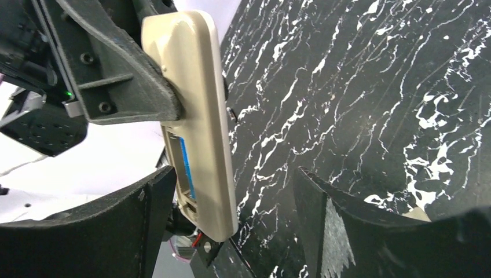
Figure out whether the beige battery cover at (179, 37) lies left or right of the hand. Left
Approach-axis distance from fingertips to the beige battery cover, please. 20mm
